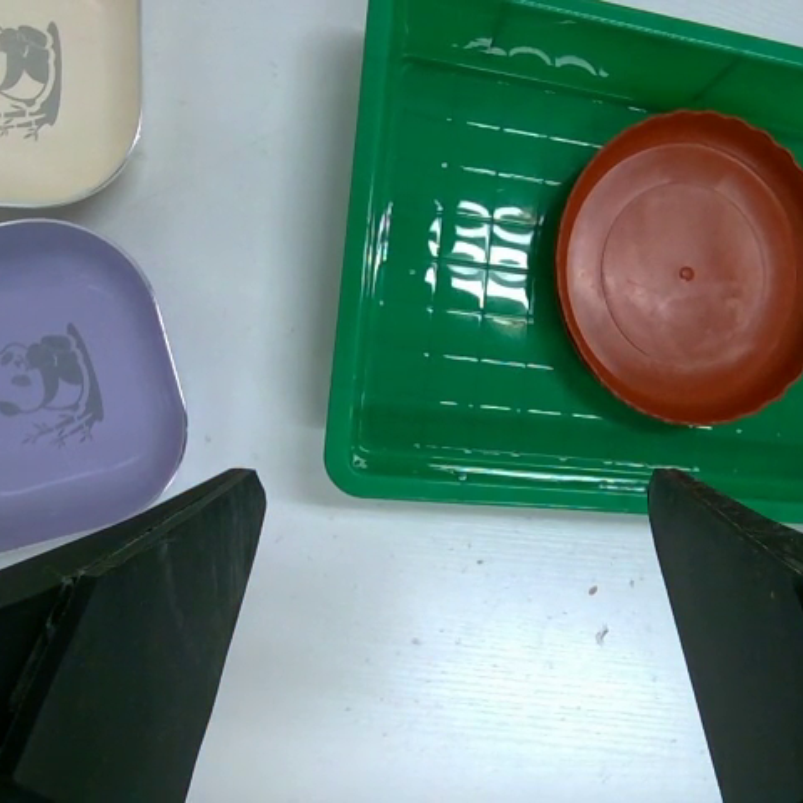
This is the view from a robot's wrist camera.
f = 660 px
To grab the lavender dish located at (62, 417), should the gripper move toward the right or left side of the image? left
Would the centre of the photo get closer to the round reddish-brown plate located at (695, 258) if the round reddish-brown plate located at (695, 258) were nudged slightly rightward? no
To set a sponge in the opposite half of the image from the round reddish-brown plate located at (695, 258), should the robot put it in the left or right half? left
